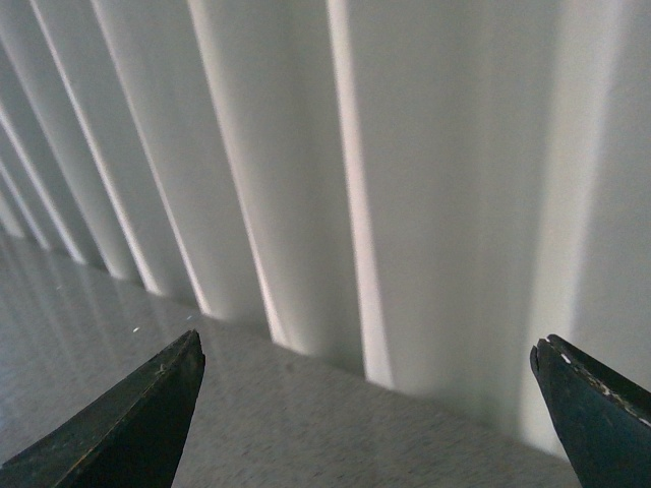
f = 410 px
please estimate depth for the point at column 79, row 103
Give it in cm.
The camera is separated from the point at column 79, row 103 by 51.4cm.
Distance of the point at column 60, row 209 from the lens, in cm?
Relative to the camera, the point at column 60, row 209 sits at a depth of 78.1cm.
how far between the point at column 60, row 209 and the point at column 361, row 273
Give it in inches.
Straight-line distance, the point at column 60, row 209 to the point at column 361, row 273: 27.6in.
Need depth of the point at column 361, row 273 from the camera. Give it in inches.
The point at column 361, row 273 is at a depth of 13.9in.
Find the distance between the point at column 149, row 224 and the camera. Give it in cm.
Measured from the camera, the point at column 149, row 224 is 59.3cm away.
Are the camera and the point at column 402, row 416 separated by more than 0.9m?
No.
